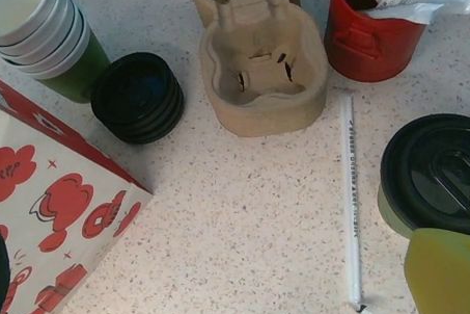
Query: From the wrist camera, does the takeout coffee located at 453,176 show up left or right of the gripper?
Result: Right.
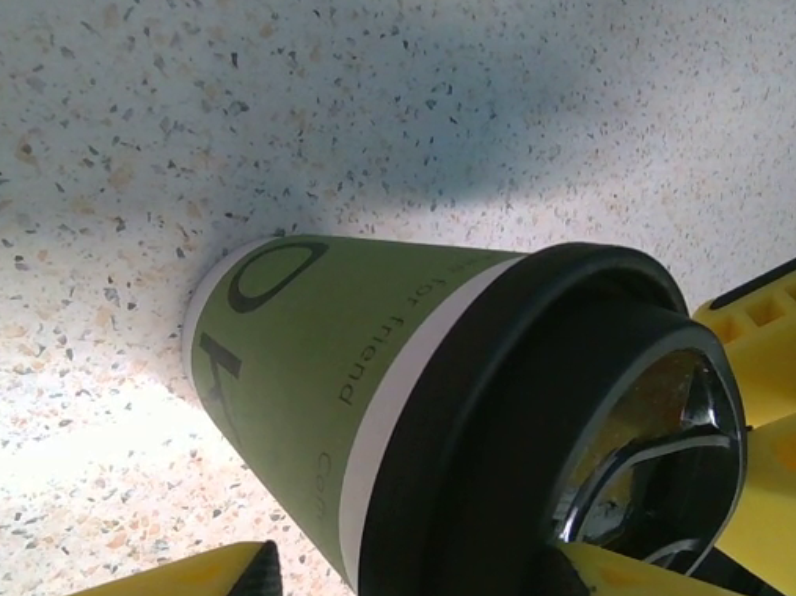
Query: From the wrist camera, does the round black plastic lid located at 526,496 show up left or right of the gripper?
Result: Right.
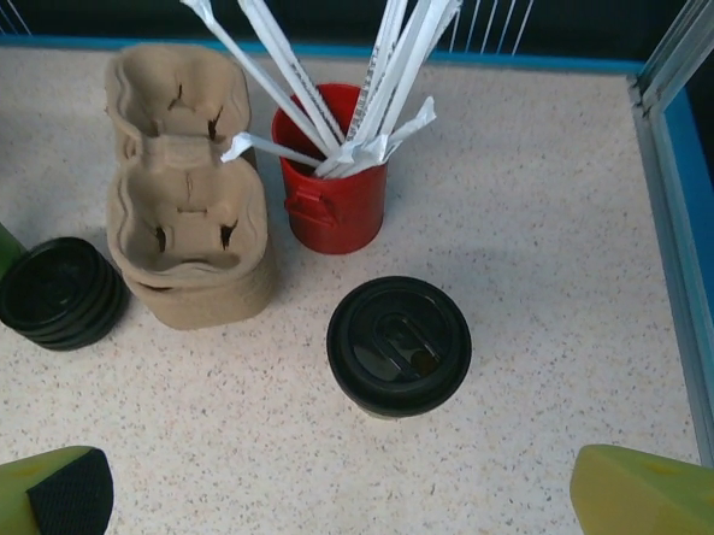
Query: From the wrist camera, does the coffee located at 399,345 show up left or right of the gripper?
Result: Right.
